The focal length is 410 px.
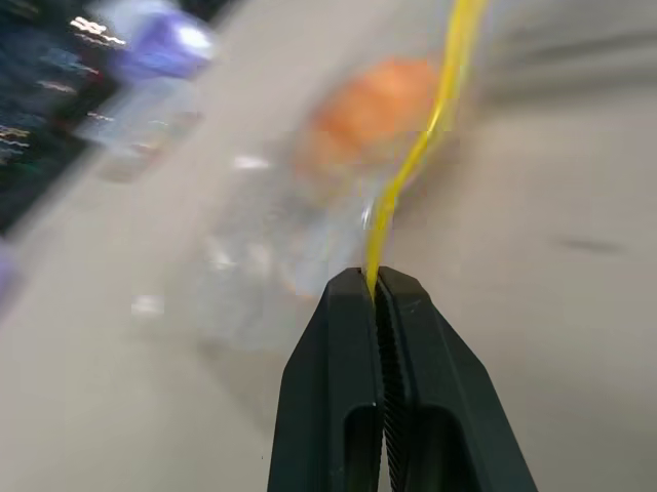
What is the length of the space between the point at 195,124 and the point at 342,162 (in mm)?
224

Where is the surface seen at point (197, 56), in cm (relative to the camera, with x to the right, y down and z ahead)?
(-15.4, -23.8, 48.6)

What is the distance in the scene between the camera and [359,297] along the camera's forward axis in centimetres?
7.9

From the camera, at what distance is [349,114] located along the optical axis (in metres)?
0.22

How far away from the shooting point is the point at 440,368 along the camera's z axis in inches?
2.54

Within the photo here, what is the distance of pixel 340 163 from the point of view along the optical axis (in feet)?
0.69

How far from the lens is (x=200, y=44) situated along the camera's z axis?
1.647ft

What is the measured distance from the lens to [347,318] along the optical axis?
7.3cm

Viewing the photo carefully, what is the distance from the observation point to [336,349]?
0.07 meters

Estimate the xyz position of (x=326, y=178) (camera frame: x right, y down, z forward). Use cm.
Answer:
(0.1, -3.8, 21.0)

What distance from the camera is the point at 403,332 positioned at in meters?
0.07

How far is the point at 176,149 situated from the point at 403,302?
34.1 centimetres

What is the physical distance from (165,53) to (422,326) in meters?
0.53

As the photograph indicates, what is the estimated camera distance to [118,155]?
0.42 m

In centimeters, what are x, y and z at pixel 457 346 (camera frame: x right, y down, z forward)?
(2.2, 1.6, 6.9)
